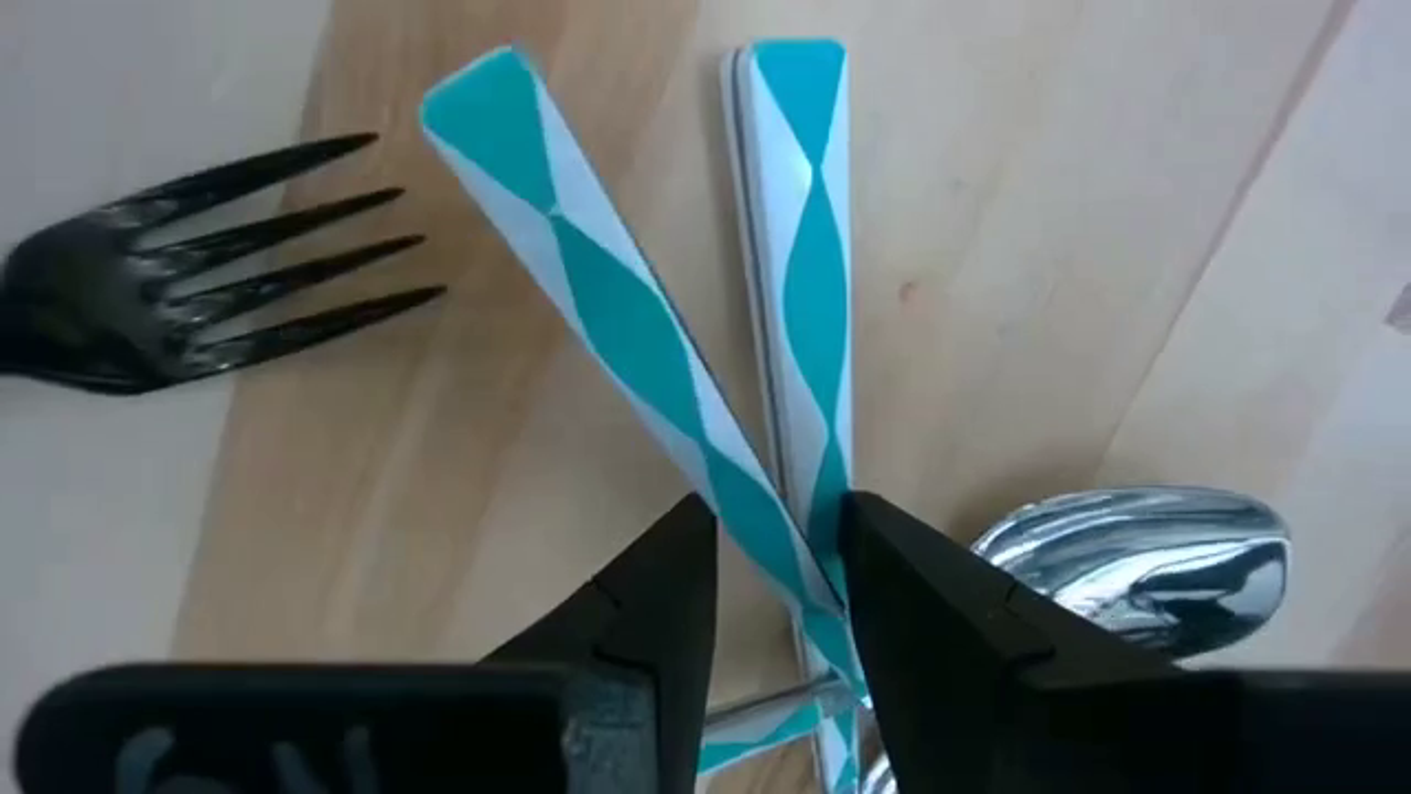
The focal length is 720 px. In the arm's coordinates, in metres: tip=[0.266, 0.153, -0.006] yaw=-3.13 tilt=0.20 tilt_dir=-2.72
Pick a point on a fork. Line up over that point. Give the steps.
Fork: pixel (100, 323)
Where the gripper would land: (787, 522)
Offset right in the picture ≈ -0.085 m
Offset up in the picture ≈ 0.033 m
Picture right, in the arm's axes = (cos(yaw), sin(yaw)) = (cos(-3.13), sin(-3.13)) = (-1.000, -0.012)
Picture up, in the arm's axes = (-sin(yaw), cos(yaw)) = (0.012, -1.000)
Move = offset right · picture right + offset up · picture up = -0.085 · (-1.000, -0.012) + 0.033 · (0.012, -1.000) = (0.085, -0.032) m
Goal = tip + move = (0.266, 0.153) + (0.085, -0.032) = (0.351, 0.121) m
Length of the move = √(0.085² + (-0.032)²) = 0.091 m
Lined up before moving (within 0.02 m)? 0.091 ≥ 0.02, so no
